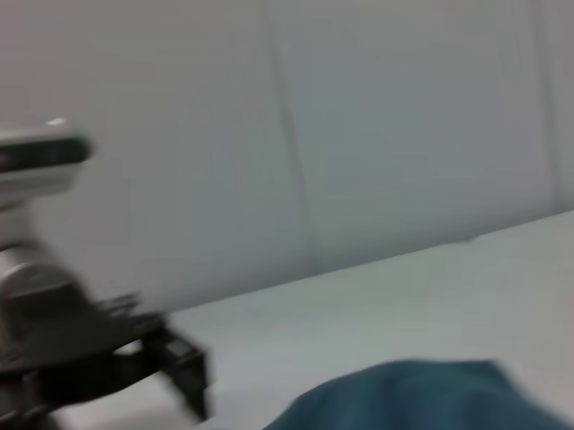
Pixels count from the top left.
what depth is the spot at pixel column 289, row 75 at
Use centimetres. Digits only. 85.6
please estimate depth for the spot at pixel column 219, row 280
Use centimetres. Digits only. 87.1
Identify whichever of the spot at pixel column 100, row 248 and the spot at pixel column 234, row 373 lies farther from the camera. spot at pixel column 100, row 248
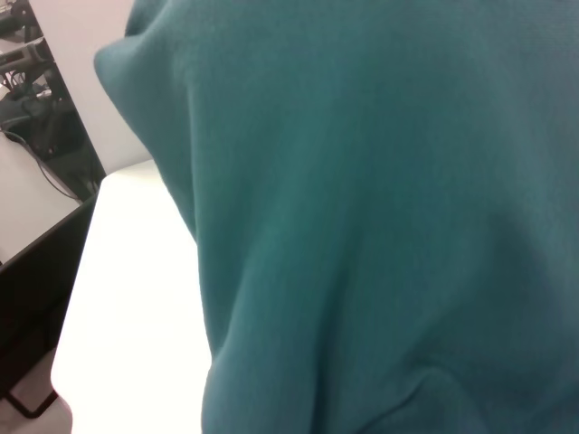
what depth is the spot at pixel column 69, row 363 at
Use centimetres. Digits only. 39.7
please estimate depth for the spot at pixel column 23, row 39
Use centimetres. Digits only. 138.1
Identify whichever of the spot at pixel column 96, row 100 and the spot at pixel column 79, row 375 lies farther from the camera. spot at pixel column 96, row 100
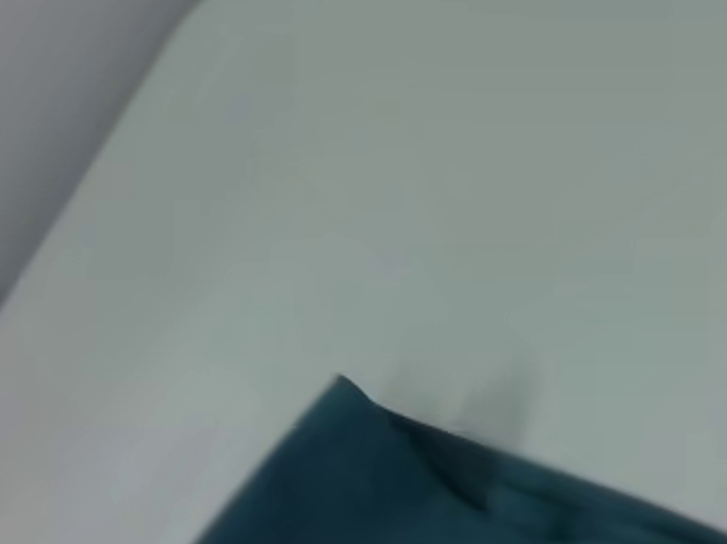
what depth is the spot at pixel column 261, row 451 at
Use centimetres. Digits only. 52.4
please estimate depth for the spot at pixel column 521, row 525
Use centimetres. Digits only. 38.2
